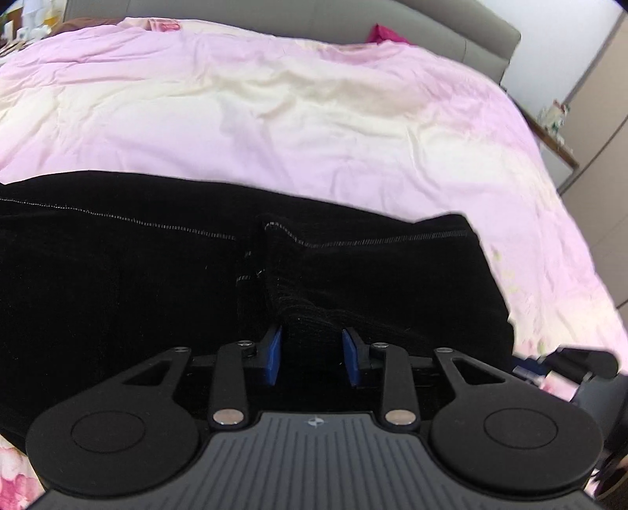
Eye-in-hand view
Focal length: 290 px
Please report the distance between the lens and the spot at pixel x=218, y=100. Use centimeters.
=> 37.7 centimeters.
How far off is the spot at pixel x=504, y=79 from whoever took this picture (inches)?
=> 43.3 inches.
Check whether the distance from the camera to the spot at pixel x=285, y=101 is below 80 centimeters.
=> Yes.
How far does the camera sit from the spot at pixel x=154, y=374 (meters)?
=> 0.076 meters.
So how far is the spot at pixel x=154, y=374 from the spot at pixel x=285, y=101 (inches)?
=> 16.8 inches.
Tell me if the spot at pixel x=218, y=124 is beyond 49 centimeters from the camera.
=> No.
